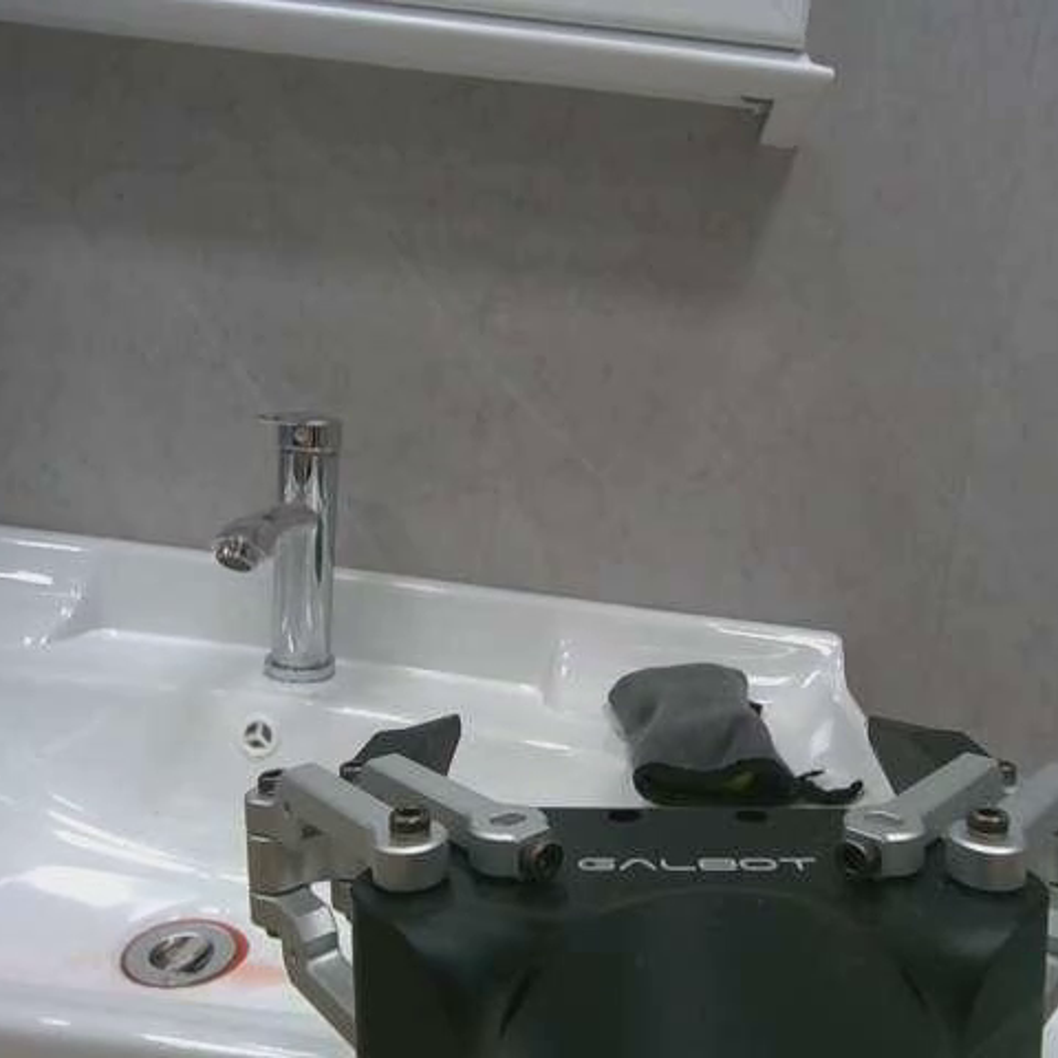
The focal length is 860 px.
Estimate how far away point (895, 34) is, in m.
0.612
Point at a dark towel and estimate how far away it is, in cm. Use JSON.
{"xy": [691, 726], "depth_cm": 50.2}
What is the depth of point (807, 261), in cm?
63.7
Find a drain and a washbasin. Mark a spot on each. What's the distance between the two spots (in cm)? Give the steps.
Drain: pixel (181, 953), depth ≈ 49.4 cm
Washbasin: pixel (109, 715), depth ≈ 56.9 cm
Gap across the image ≈ 15.1 cm
Depth gap = 56.9 - 49.4 = 7.5 cm
Total distance = √(gap across the image² + depth gap²) = √(15.1² + 7.5²) = 16.9 cm
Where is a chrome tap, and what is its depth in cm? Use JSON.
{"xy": [294, 534], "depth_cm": 58.5}
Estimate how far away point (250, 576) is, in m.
0.656
